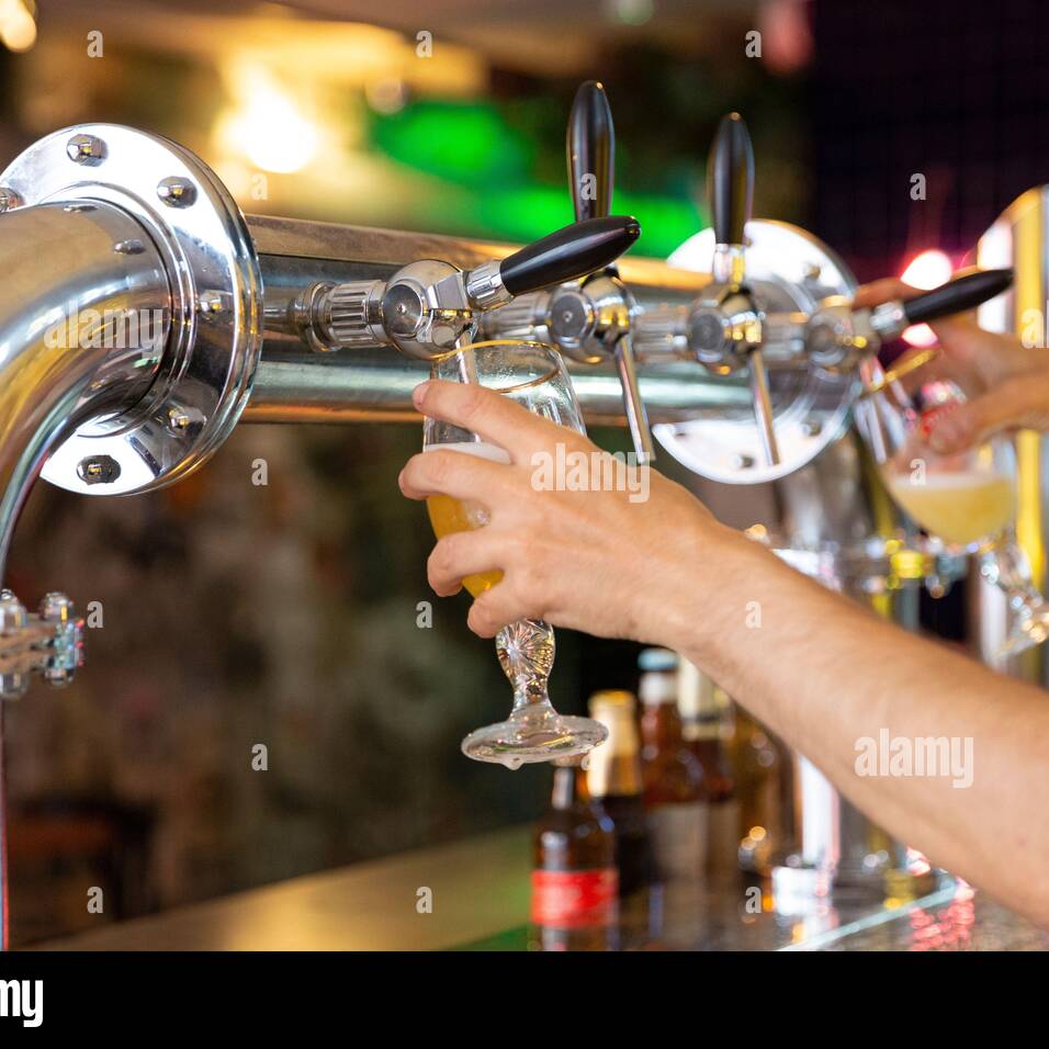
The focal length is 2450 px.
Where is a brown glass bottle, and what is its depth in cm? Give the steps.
Position in the image: (672, 775)
Edges: (652, 650), (686, 878)
Size in pixels = sqrt((686 - 652)^2 + (878 - 650)^2) = 231 px
Actual size ≈ 17.9 cm
Depth = focal length * actual size / size in pixels = 2450 * 17.9 / 231 = 189.8 cm
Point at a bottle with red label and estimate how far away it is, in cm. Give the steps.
Position in the image: (574, 869)
Edges: (572, 764), (575, 949)
Size in pixels = sqrt((575 - 572)^2 + (949 - 764)^2) = 185 px
Actual size ≈ 13.2 cm
Depth = focal length * actual size / size in pixels = 2450 * 13.2 / 185 = 174.8 cm
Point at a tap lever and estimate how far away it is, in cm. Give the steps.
Position in the image: (555, 259)
Edges: (470, 293), (639, 224)
Size in pixels = sqrt((639 - 470)^2 + (293 - 224)^2) = 183 px
Actual size ≈ 9.0 cm
Depth = focal length * actual size / size in pixels = 2450 * 9.0 / 183 = 120.5 cm
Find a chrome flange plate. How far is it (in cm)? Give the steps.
Position in the image: (194, 293)
Edges: (128, 127), (182, 475)
Size in pixels = sqrt((182 - 128)^2 + (475 - 127)^2) = 352 px
Actual size ≈ 17.5 cm
Depth = focal length * actual size / size in pixels = 2450 * 17.5 / 352 = 121.8 cm
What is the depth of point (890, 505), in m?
1.82
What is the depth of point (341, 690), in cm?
257.5
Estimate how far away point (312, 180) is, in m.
2.44
